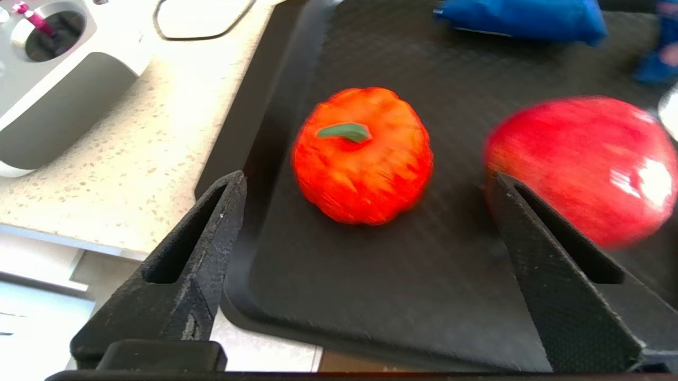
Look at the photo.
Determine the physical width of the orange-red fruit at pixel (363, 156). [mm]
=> 79
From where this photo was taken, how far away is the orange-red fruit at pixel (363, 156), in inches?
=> 7
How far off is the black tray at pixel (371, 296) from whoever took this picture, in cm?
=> 21
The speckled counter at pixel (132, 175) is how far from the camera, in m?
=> 0.26
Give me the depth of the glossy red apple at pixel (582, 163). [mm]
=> 153
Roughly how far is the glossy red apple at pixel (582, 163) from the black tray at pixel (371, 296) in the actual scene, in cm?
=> 13
